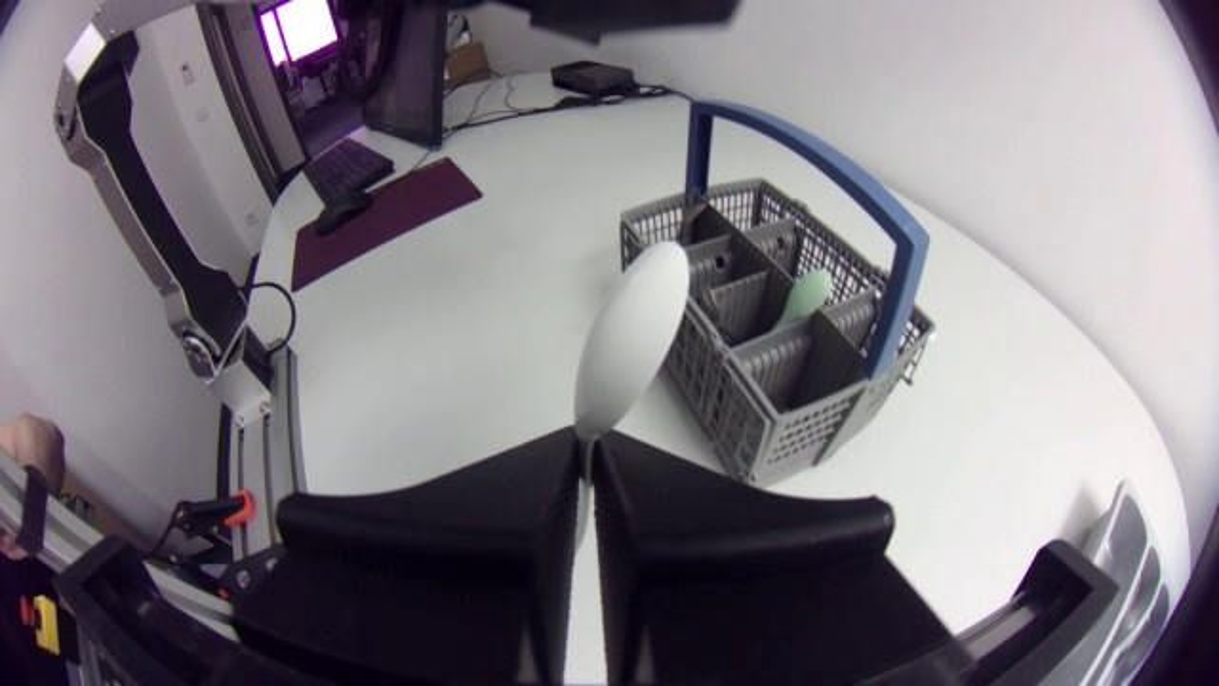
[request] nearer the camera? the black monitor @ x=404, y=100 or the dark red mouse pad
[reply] dark red mouse pad
